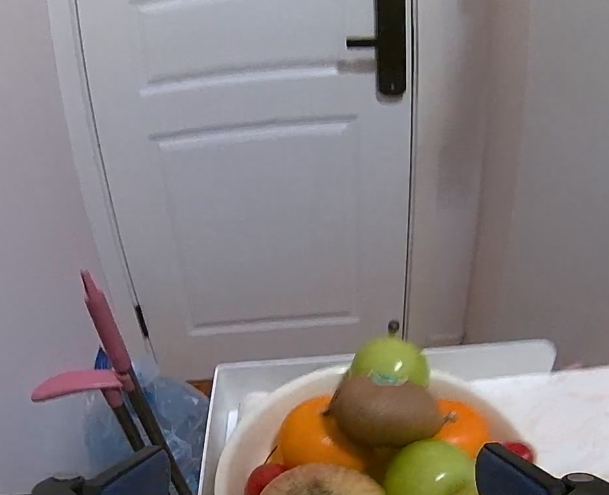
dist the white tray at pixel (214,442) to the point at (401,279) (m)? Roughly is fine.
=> roughly 1.1 m
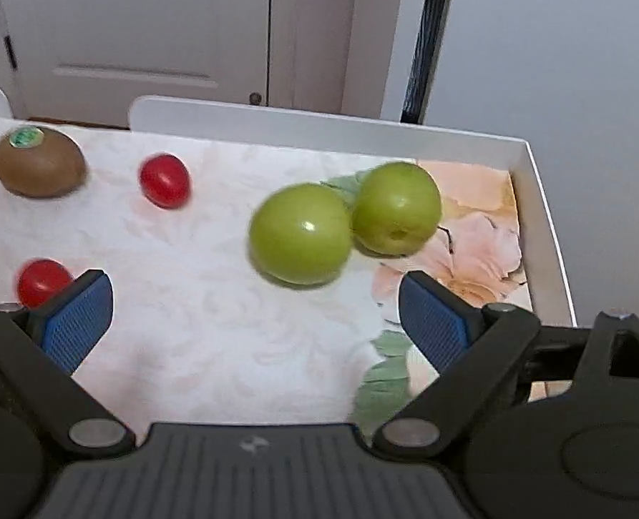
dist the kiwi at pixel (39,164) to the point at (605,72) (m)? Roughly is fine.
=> roughly 0.4 m
